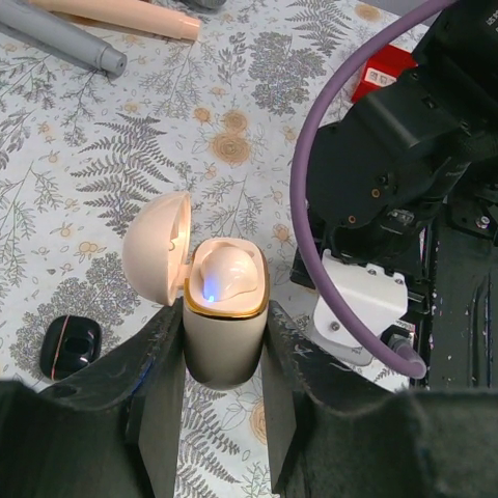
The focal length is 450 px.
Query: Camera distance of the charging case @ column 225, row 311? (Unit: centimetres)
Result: 10.9 cm or so.
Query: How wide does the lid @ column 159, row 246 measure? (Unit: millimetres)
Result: Somewhere near 17 mm.
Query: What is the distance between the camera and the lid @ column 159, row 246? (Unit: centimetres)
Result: The depth is 11.3 cm.
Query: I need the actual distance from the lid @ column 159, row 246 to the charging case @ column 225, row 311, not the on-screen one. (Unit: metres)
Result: Best guess: 0.023 m.
